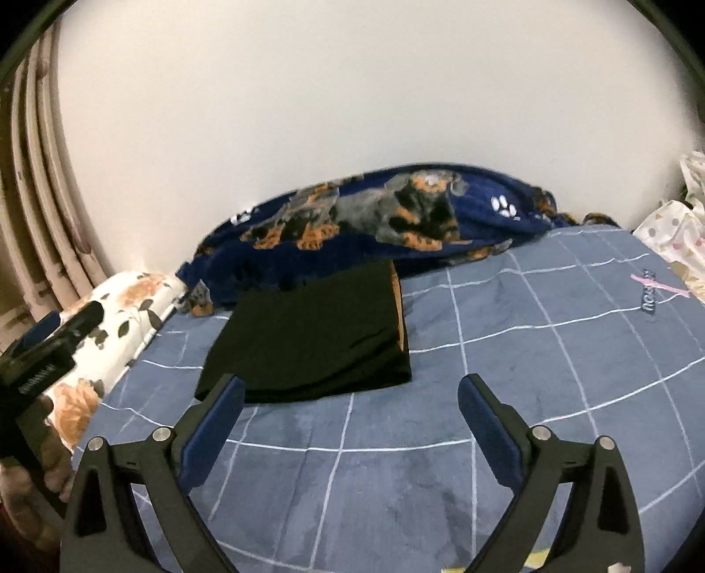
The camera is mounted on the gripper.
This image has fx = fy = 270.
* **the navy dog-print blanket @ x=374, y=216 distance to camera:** 41.5 centimeters.
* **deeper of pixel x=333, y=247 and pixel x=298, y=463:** Pixel x=333, y=247.
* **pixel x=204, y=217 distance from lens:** 62.2 centimeters.
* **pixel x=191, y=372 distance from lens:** 39.5 centimeters.
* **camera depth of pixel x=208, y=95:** 43.6 centimeters.
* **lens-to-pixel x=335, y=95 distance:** 43.4 centimeters.
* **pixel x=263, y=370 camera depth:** 31.4 centimeters.
